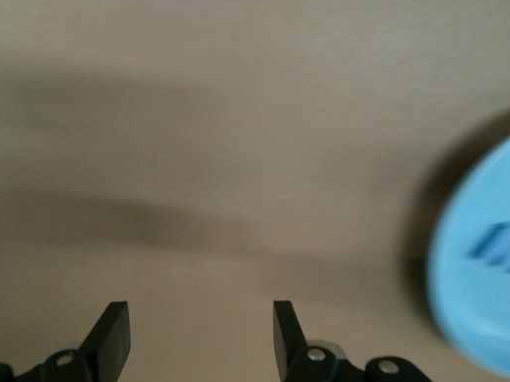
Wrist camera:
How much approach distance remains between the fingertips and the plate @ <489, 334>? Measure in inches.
3.7 inches

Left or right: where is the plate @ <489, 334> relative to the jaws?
Right

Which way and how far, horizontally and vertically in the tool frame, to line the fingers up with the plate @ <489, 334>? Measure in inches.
7.8 inches right / 2.5 inches down

